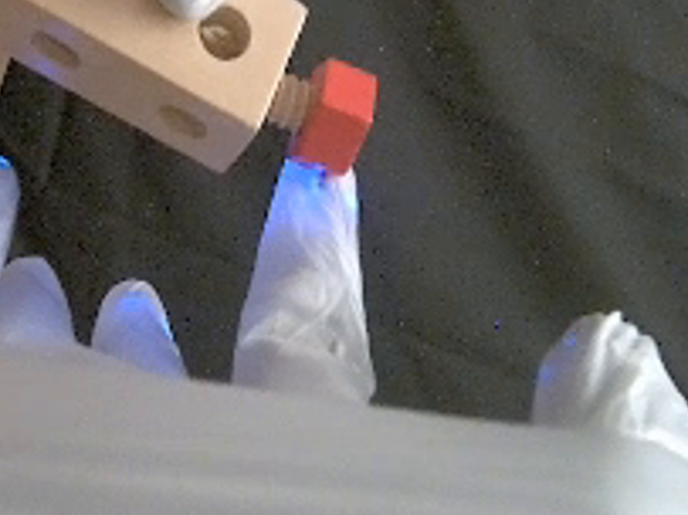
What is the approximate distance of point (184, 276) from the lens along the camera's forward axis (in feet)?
2.146

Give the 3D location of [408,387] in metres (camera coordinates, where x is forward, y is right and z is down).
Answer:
(0.735, 0.055, 0.113)

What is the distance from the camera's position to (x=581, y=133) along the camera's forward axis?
75.0cm

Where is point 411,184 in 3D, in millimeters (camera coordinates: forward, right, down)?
(715, 57, -62)

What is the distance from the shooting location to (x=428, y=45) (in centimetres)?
70.5

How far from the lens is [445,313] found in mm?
736

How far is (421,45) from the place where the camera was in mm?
704

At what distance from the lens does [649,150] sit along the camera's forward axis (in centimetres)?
76.9

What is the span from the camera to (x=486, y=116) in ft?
2.381

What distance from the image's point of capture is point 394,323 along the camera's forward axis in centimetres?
72.5

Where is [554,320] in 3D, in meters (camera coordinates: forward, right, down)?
(0.764, 0.192, 0.055)

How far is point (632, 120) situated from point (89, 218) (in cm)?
50.8

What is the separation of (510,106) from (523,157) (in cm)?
4.5

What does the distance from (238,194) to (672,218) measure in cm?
41.9

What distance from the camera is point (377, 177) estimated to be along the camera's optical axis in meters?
0.706
